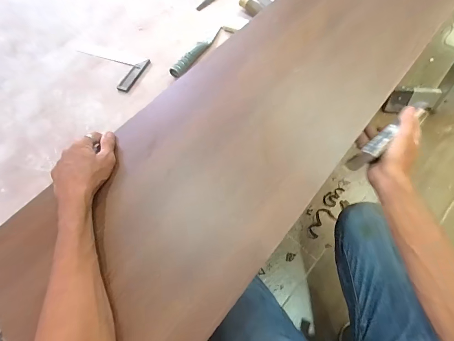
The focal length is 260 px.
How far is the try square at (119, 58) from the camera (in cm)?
62.2
